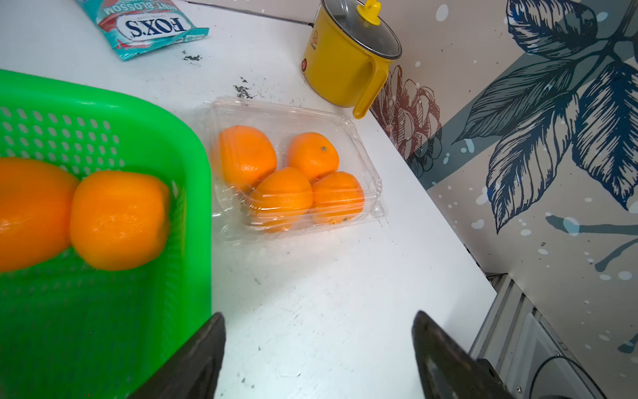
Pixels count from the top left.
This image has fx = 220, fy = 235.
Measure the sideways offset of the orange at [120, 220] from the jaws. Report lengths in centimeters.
left by 13.7 cm

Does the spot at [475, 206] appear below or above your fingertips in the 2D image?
above

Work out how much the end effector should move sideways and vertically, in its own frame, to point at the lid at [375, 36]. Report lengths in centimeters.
right by 10.0 cm / up by 14.1 cm

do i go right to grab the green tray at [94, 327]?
no

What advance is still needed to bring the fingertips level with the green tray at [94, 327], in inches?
1.9 in

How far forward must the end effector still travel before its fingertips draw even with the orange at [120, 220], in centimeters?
6.9 cm

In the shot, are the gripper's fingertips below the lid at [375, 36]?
yes

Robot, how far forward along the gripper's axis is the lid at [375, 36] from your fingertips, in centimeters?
39.7 cm

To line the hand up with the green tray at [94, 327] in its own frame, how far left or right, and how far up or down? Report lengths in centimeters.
left by 17.3 cm / down by 7.6 cm

